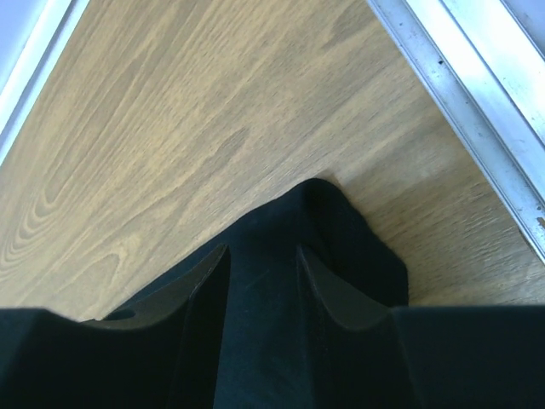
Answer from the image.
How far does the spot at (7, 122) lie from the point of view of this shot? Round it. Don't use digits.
Twenty-eight centimetres.
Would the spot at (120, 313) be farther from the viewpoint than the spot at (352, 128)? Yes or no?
No.
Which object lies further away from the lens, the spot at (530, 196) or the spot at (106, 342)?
The spot at (530, 196).
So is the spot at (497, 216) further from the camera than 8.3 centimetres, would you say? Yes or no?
Yes.
